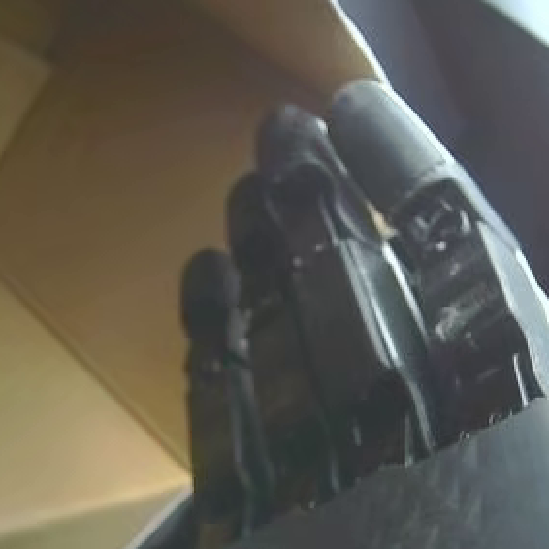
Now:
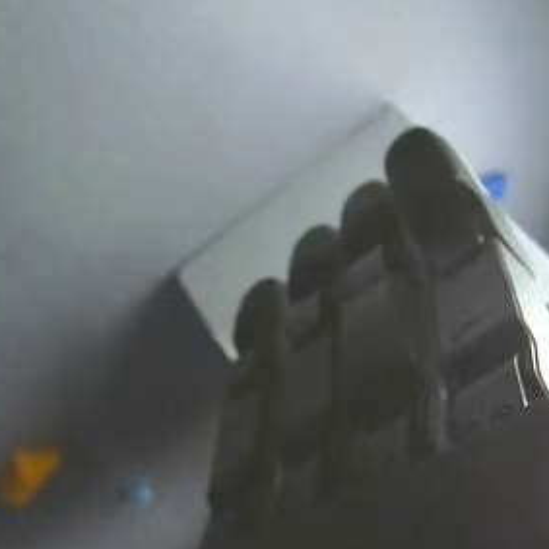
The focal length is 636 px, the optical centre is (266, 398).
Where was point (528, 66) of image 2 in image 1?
out of view
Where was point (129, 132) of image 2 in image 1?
out of view
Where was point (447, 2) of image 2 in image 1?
out of view
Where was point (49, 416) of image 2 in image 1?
out of view
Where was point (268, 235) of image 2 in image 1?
out of view
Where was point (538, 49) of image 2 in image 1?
out of view
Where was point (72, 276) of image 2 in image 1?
out of view
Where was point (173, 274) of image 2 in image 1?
out of view
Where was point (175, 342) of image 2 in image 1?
out of view
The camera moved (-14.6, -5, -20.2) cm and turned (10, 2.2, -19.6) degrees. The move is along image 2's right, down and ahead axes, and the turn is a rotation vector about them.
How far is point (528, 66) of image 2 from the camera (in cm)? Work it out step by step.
In image 1: out of view, so can't triangulate
Depth ≈ 35.2 cm
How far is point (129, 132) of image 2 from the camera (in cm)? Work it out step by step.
In image 1: out of view, so can't triangulate
Depth ≈ 25.9 cm
